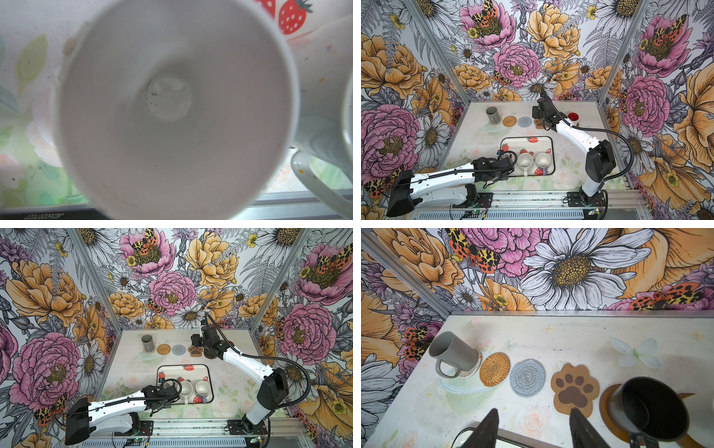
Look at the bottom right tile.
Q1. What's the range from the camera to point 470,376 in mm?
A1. 417 mm

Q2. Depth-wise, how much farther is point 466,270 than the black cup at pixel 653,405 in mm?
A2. 196 mm

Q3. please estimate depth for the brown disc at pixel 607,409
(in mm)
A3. 266 mm

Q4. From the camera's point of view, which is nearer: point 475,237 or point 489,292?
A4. Point 475,237

